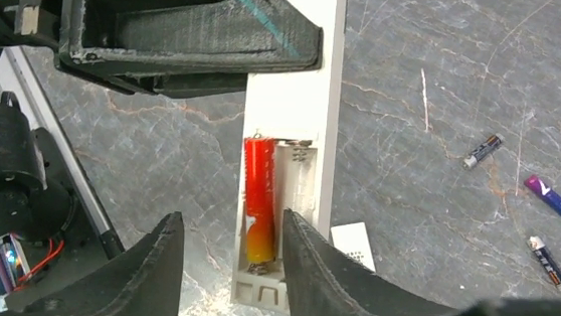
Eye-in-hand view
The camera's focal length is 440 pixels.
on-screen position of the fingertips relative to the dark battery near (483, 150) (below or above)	below
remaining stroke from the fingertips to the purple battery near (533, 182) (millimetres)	135
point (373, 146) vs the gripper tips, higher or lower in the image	higher
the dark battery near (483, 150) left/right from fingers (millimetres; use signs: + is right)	+214
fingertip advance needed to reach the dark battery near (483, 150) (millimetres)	169
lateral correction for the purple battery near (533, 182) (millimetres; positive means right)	+245
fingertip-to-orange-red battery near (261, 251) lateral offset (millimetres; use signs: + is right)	+10
